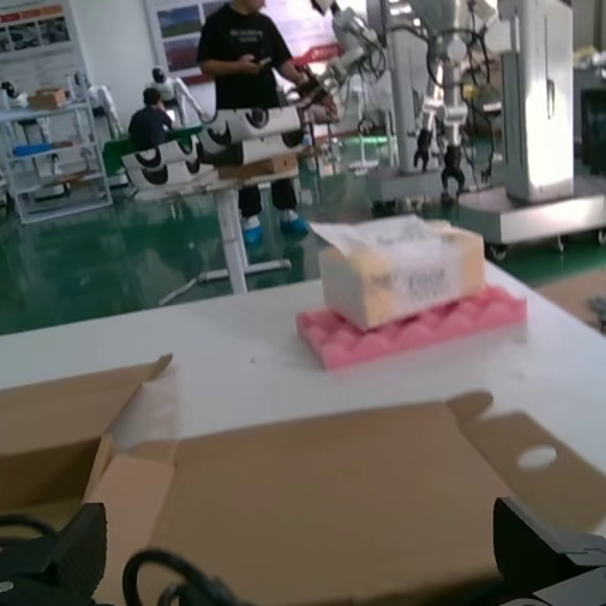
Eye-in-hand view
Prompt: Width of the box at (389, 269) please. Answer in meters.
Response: 0.175 meters.

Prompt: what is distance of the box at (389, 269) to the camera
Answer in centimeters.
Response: 55.5 centimeters.

